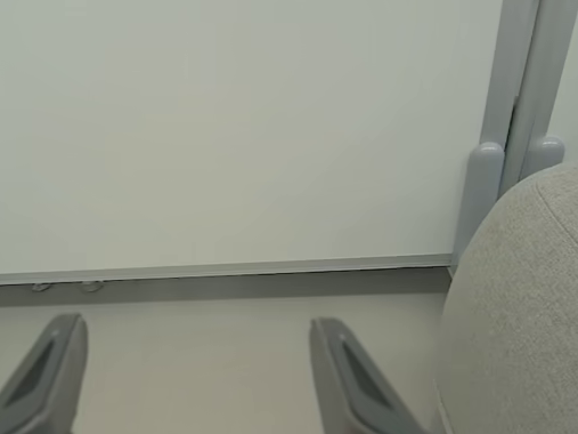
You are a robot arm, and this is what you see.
The point at [224, 360] is at a depth of 0.777 metres.
The distance between the lens and the point at [268, 254] is 0.842 metres.
From where the picture was taken, the point at [235, 400] is about 0.708 metres away.
The range from the camera to the point at [71, 91] is 0.717 metres.
The point at [235, 400] and the point at [268, 254] sit about 0.230 metres from each other.
Looking through the camera, the point at [453, 205] is about 0.814 metres away.
